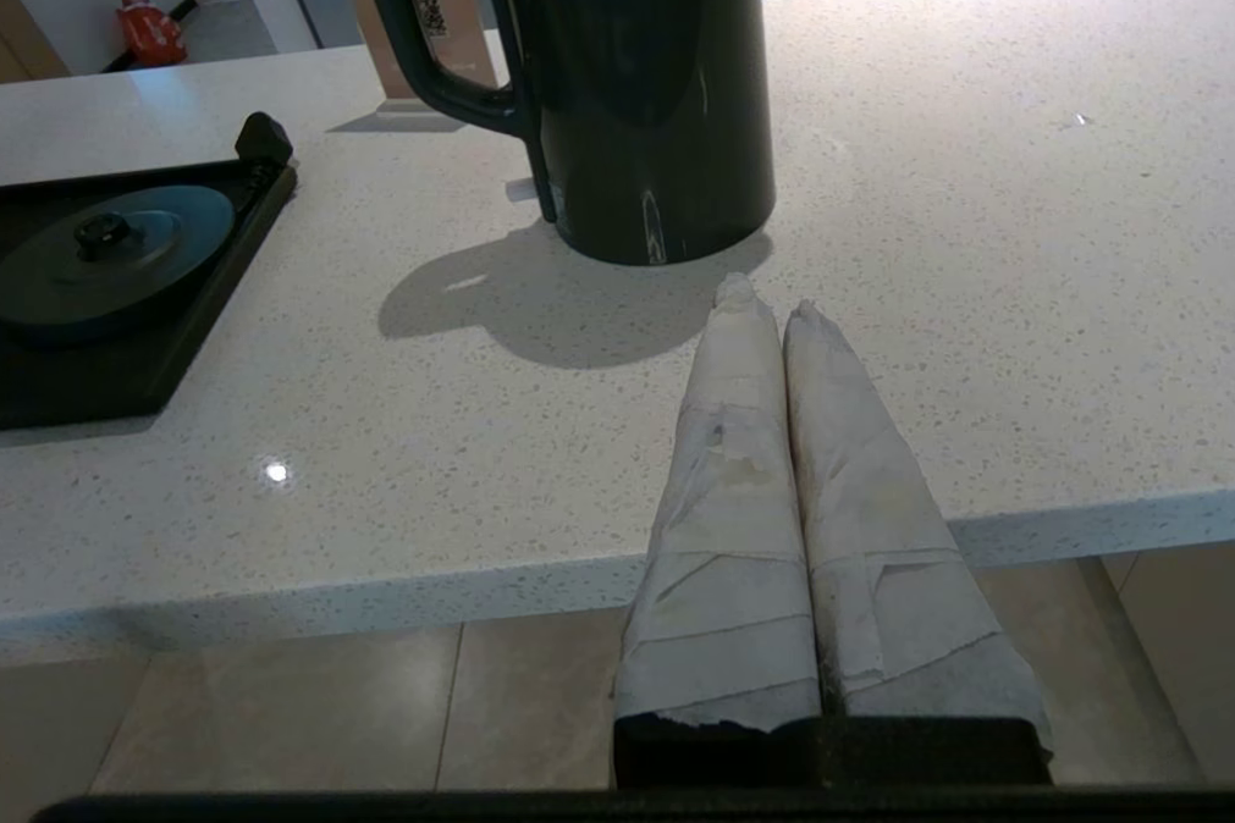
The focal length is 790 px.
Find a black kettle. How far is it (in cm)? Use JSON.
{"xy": [646, 90], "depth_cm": 38.2}
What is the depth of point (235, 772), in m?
1.097
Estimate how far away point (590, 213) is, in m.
0.433
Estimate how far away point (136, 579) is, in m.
0.326
